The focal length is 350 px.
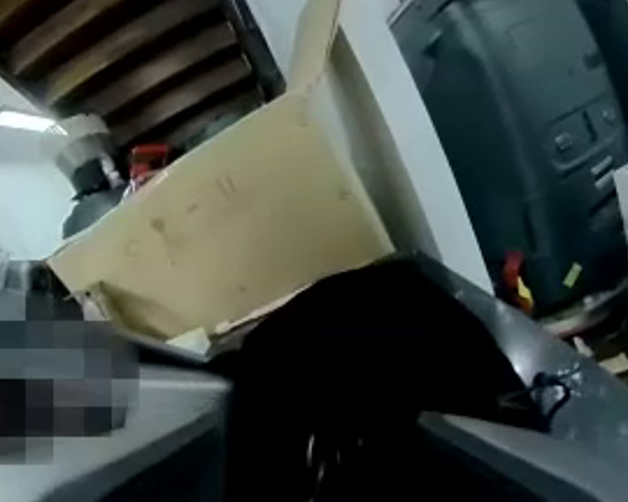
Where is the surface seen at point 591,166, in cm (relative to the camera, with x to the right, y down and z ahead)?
(72.9, -21.9, 76.8)

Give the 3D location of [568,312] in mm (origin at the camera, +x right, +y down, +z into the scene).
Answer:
(689, 170, 826)

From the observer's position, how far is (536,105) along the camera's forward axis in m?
0.741

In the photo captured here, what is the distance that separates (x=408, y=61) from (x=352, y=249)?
592 millimetres

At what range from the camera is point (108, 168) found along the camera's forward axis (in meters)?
1.579

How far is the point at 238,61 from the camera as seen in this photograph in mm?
2043

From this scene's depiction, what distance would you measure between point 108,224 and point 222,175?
0.200m

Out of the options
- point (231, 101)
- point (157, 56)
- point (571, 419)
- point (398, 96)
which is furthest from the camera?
point (231, 101)

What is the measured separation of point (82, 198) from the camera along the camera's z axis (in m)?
1.491

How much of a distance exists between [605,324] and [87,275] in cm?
122.6

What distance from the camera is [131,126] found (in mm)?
2085

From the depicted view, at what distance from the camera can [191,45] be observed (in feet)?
5.979

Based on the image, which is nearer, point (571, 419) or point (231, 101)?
point (571, 419)

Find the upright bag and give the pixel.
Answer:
[361, 345]

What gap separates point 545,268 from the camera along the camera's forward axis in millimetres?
834

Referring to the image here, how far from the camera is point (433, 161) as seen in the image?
2.359 ft

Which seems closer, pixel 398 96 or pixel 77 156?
pixel 398 96

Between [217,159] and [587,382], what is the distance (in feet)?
1.541
